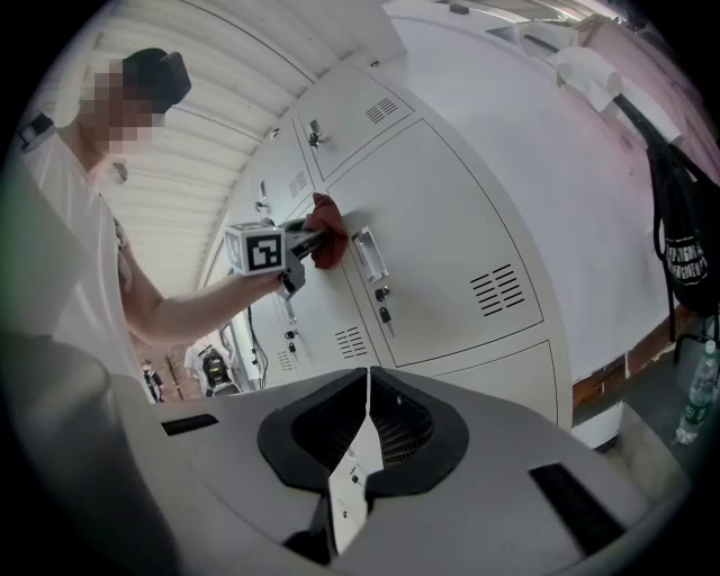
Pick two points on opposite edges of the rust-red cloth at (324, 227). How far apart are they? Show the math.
Real span ≈ 15.1 cm
Endpoints: (315, 192), (335, 266)
Span in pixels = √((335 - 315)² + (266 - 192)²) = 77 px
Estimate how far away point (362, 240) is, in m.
0.32
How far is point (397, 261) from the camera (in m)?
0.28
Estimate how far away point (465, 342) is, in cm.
23.1
